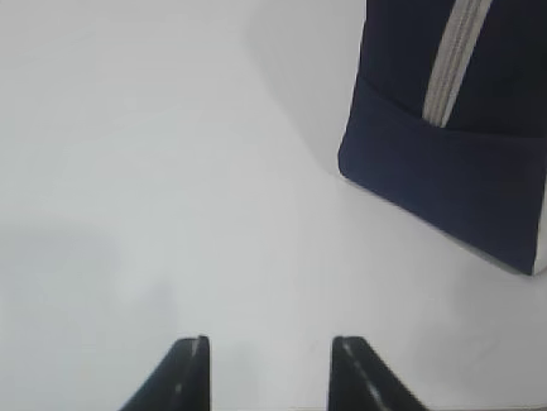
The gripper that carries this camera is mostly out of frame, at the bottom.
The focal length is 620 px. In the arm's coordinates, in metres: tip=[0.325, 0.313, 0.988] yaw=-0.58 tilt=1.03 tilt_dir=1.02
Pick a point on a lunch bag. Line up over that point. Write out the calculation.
Lunch bag: pixel (486, 61)
Spot straight below the gripper: below the picture
Offset right in the picture ≈ 0.083 m
Offset up in the picture ≈ 0.151 m
Picture right, in the arm's axes = (cos(yaw), sin(yaw)) = (cos(-0.58), sin(-0.58)) = (0.836, -0.548)
Picture up, in the arm's axes = (-sin(yaw), cos(yaw)) = (0.548, 0.836)
Move = offset right · picture right + offset up · picture up = 0.083 · (0.836, -0.548) + 0.151 · (0.548, 0.836) = (0.152, 0.081) m
Target = tip + move = (0.325, 0.313) + (0.152, 0.081) = (0.477, 0.394) m
Length of the move = √(0.152² + 0.081²) = 0.172 m
Already lined up (within 0.02 m)? 0.172 ≥ 0.02, so no
